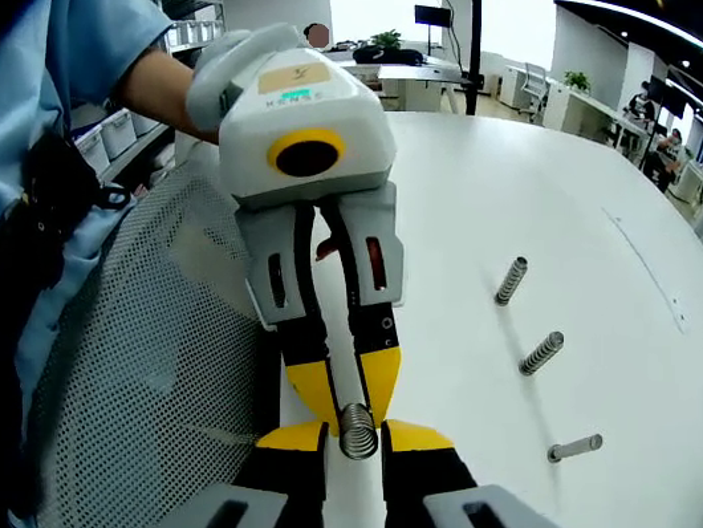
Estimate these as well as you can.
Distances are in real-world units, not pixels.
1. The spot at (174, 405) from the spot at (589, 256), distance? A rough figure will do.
50 centimeters
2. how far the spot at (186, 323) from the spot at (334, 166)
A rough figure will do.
18 centimeters
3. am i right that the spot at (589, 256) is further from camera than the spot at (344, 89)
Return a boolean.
true
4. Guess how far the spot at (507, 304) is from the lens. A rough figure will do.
25 centimeters
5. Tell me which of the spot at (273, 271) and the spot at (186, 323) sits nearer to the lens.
the spot at (273, 271)
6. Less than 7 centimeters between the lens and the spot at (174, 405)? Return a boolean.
false
